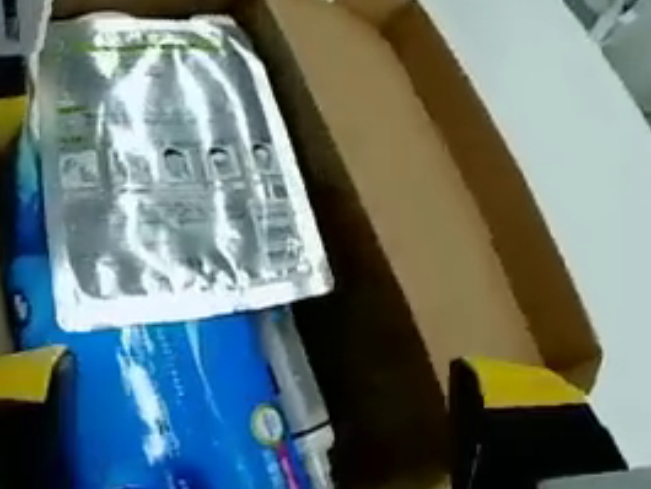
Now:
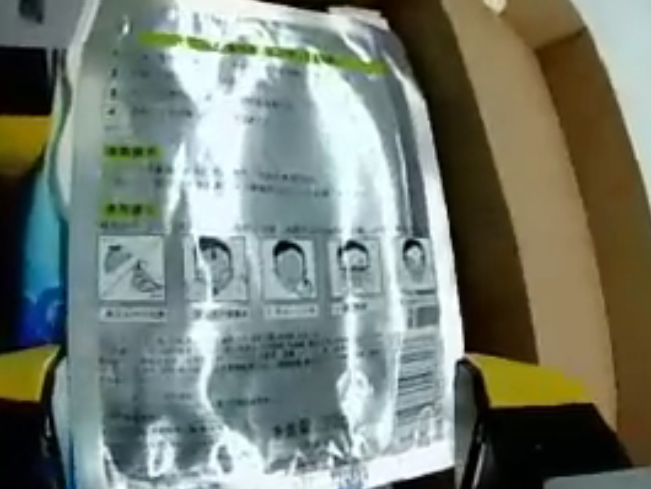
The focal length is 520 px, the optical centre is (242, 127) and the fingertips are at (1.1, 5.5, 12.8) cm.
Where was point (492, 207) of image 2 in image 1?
[316, 125]
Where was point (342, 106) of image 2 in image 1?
[203, 72]
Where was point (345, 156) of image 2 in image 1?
[206, 99]
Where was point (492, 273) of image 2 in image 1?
[326, 168]
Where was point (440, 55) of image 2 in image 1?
[273, 34]
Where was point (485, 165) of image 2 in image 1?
[306, 98]
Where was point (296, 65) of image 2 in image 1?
[169, 52]
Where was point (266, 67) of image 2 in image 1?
[150, 55]
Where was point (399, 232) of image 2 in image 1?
[249, 140]
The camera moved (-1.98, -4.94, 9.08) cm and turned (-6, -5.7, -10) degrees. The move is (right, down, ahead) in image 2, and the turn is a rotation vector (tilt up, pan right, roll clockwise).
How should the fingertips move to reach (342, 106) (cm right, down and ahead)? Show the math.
Same point in image 1: (203, 72)
Lens distortion: small
Corrected for the turn = (203, 72) rotated by (6, 5.7, 10) degrees = (269, 15)
Parallax in y = 15 − 106 = -91 px
Pixels from centre = 15 − 127 = -112 px
Depth = (focal length × move down − pixels from centre × move ahead) ÷ parallax = (520 × (-4.94) − (-112) × 9.08) ÷ (-91) = (-2568.8 − (-1016.96)) ÷ (-91) = -1551.84 ÷ (-91) = 17.1 cm
Right of the camera = (x − centre x) × depth ÷ focal length = (342 − 242) × 17.1 ÷ 520 = 3.3 cm
Down from the camera = (y − centre y) × depth ÷ focal length = (106 − 127) × 17.1 ÷ 520 = -0.7 cm
From the fingertips = (right, down, depth) − fingertips = (3.3, -0.7, 17.1) − (1.1, 5.5, 12.8) = (2.2, -6.2, 4.3) cm
Would the fingertips close on that exact spot? no
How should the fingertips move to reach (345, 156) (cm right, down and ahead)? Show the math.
Same point in image 1: (206, 99)
Lens distortion: small
Corrected for the turn = (206, 99) rotated by (6, 5.7, 10) degrees = (268, 43)
Parallax in y = 43 − 156 = -113 px
Pixels from centre = 43 − 127 = -84 px
Depth = (focal length × move down − pixels from centre × move ahead) ÷ parallax = (520 × (-4.94) − (-84) × 9.08) ÷ (-113) = (-2568.8 − (-762.72)) ÷ (-113) = -1806.08 ÷ (-113) = 16.0 cm
Right of the camera = (x − centre x) × depth ÷ focal length = (345 − 242) × 16.0 ÷ 520 = 3.2 cm
Down from the camera = (y − centre y) × depth ÷ focal length = (156 − 127) × 16.0 ÷ 520 = 0.9 cm
From the fingertips = (right, down, depth) − fingertips = (3.2, 0.9, 16.0) − (1.1, 5.5, 12.8) = (2.1, -4.6, 3.2) cm
Would the fingertips close on that exact spot? no
